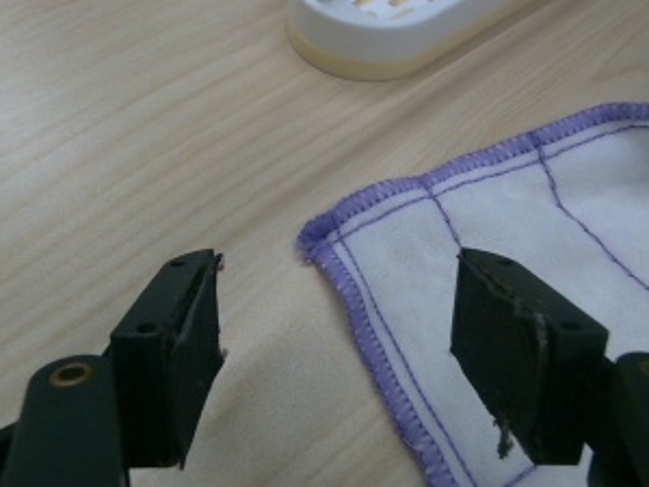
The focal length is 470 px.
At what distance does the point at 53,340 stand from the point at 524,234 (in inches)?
5.90

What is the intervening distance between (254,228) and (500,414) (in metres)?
0.095

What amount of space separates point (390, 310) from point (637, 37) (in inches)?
7.13

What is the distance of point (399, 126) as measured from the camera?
0.594 ft

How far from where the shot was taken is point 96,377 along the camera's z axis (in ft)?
0.211

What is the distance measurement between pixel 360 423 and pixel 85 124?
143 millimetres

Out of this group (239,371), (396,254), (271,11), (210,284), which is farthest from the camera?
(271,11)

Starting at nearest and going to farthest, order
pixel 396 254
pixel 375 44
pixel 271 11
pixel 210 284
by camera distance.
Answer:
pixel 210 284 < pixel 396 254 < pixel 375 44 < pixel 271 11

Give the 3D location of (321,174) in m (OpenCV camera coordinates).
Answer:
(-0.001, -0.024, 0.167)

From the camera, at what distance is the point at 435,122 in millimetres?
183

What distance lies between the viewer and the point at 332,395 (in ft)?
0.420

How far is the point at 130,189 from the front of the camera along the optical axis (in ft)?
0.518

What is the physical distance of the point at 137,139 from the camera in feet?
0.555

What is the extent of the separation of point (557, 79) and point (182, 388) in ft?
0.643

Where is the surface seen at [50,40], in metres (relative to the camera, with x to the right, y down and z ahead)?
(-0.117, -0.087, 0.194)

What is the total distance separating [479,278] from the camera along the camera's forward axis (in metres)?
0.091

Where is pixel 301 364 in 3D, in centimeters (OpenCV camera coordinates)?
(-0.7, 3.4, 13.1)

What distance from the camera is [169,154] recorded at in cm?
16.7

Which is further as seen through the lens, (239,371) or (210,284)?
(239,371)

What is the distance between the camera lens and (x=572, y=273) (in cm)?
15.3

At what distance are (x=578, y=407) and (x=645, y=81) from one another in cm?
18.6

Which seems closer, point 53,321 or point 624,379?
point 624,379

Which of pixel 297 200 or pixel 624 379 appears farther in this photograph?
pixel 297 200
